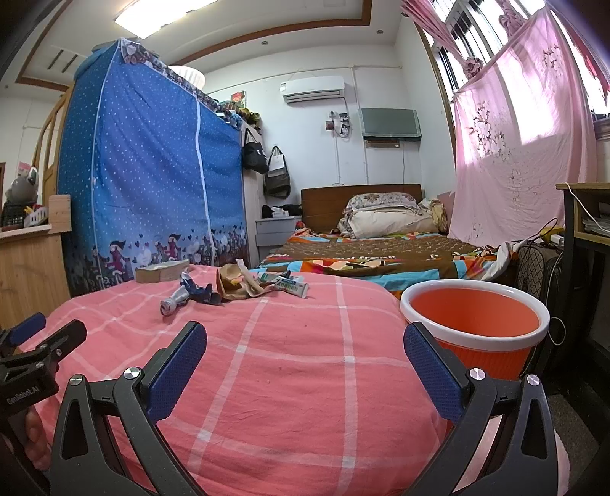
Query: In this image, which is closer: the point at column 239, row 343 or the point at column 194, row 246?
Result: point at column 239, row 343
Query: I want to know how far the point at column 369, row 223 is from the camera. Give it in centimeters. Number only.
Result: 201.5
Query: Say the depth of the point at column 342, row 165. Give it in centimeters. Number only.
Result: 258.7
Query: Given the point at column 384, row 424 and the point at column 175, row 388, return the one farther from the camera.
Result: point at column 384, row 424
